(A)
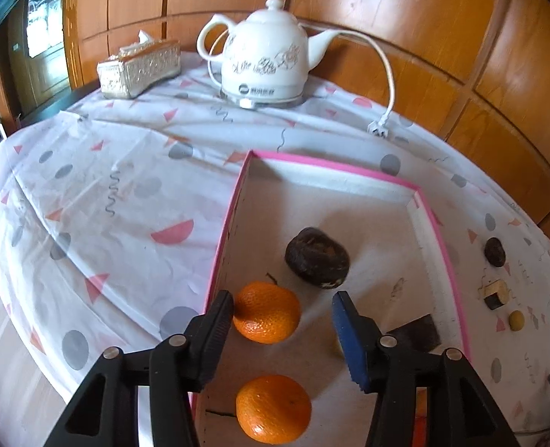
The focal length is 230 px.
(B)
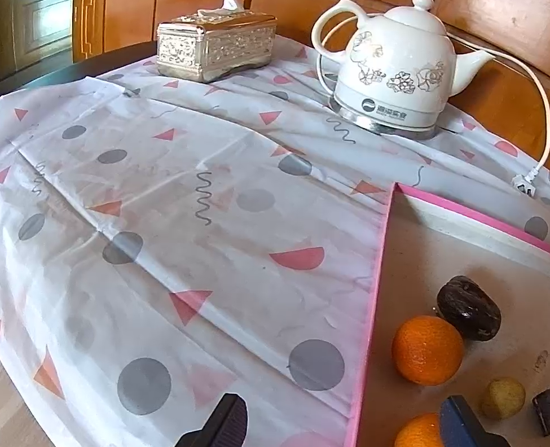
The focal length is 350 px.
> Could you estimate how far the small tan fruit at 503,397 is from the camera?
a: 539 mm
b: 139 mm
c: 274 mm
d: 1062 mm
b: 139 mm
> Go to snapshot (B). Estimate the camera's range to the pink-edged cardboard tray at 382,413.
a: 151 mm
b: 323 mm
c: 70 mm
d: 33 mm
a: 151 mm
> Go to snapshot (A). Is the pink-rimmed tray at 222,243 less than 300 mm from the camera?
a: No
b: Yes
b: Yes
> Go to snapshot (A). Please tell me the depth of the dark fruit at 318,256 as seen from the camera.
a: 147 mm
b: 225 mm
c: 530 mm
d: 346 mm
a: 147 mm
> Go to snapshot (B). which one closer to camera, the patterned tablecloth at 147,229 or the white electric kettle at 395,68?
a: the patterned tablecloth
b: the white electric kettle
a: the patterned tablecloth
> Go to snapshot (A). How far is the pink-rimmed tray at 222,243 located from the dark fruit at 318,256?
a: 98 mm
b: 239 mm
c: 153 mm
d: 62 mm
d: 62 mm
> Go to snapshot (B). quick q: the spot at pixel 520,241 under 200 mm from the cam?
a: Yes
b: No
b: No
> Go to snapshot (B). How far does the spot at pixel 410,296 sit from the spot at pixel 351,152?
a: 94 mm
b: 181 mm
b: 181 mm
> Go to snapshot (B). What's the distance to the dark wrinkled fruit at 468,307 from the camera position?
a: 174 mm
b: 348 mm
a: 174 mm
